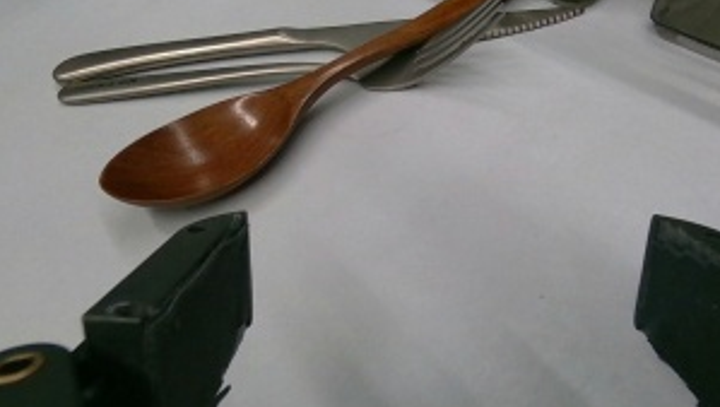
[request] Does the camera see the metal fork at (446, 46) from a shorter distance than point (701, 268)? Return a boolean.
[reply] false
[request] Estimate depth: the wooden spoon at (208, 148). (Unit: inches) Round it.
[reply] It's 7 in away.
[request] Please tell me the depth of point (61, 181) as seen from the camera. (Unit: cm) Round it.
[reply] Approximately 20 cm.
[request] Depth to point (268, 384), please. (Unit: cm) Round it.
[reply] It's about 13 cm away.
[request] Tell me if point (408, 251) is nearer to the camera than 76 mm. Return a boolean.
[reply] false
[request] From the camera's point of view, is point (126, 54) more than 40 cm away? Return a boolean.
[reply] false
